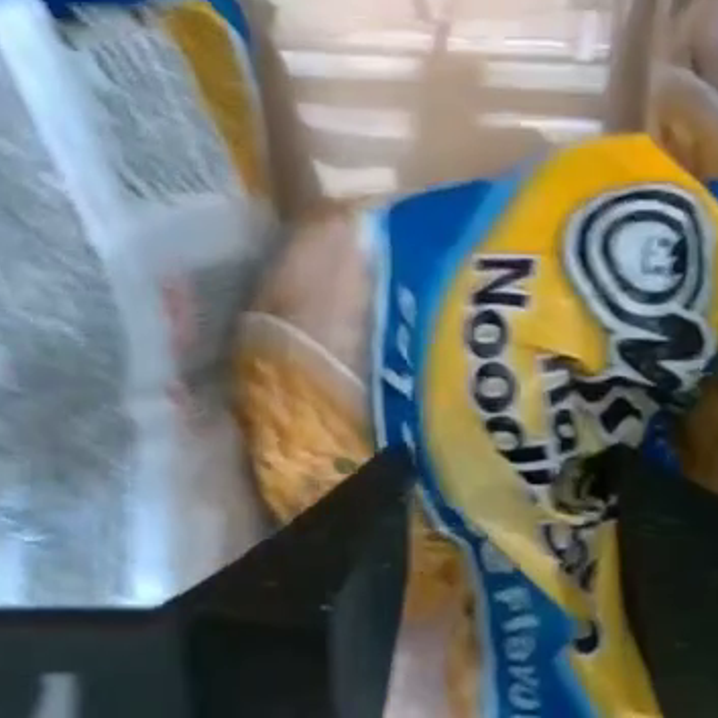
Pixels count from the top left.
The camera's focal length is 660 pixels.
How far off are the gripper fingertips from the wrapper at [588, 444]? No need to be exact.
2 centimetres

